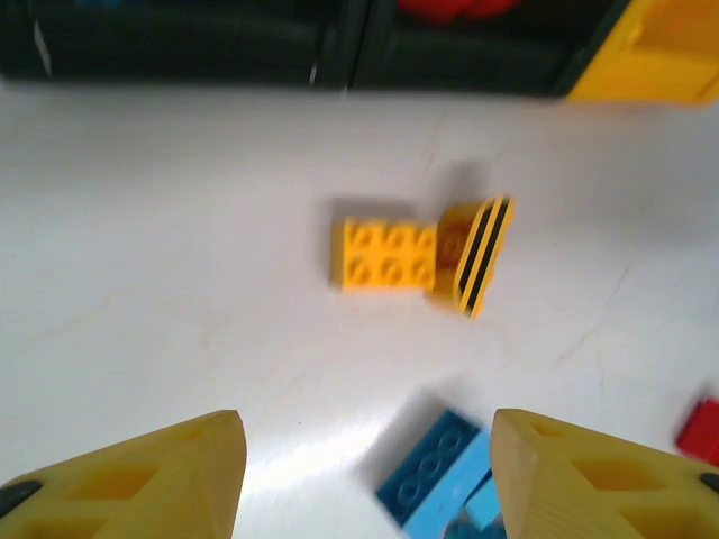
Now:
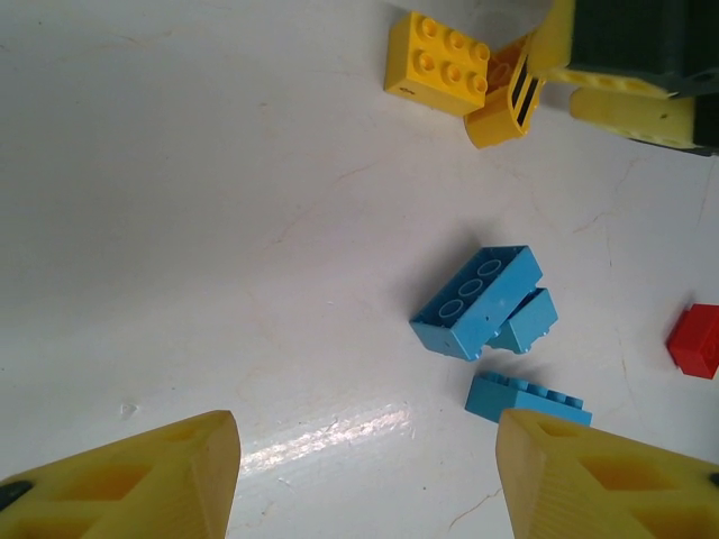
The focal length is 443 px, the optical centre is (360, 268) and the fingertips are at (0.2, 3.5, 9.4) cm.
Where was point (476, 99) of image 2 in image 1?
[424, 286]
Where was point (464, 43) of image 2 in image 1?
[406, 235]
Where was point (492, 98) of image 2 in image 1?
[443, 278]
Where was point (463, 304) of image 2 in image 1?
[419, 491]
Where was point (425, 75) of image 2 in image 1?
[363, 284]
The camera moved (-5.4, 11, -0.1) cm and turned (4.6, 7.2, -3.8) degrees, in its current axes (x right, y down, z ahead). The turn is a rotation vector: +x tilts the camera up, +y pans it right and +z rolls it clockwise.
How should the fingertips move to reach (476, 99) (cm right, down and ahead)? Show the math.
Same point in image 1: (424, 286)
Lens distortion: small
Corrected for the turn = (424, 286) rotated by (-4.6, -7.2, 3.8) degrees = (366, 324)
Parallax in y = 324 - 99 = 225 px
Pixels from centre = 324 - 268 = 56 px
Depth = (focal length × move down - pixels from centre × move ahead) / parallax = (443 × 11 - 56 × (-0.1)) / 225 = (4873 - (-5.6)) / 225 = 4878.6 / 225 = 21.7 cm
Right of the camera ≈ 5.8 cm
Down from the camera ≈ -8.4 cm
Offset = (right, down, depth) - fingertips = (5.8, -8.4, 21.7) - (0.2, 3.5, 9.4) = (5.6, -11.9, 12.3) cm
Between the fingers? no
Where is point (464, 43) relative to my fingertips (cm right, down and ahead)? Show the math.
Same point in image 1: (406, 235)
Lens distortion: small
Corrected for the turn = (406, 235) rotated by (-4.6, -7.2, 3.8) degrees = (351, 272)
Parallax in y = 272 - 43 = 229 px
Pixels from centre = 272 - 268 = 4 px
Depth = (focal length × move down - pixels from centre × move ahead) / parallax = (443 × 11 - 4 × (-0.1)) / 229 = (4873 - (-0.4)) / 229 = 4873.4 / 229 = 21.3 cm
Right of the camera ≈ 5.1 cm
Down from the camera ≈ -11.0 cm
Offset = (right, down, depth) - fingertips = (5.1, -11.0, 21.3) - (0.2, 3.5, 9.4) = (4.9, -14.5, 11.9) cm
Between the fingers? no
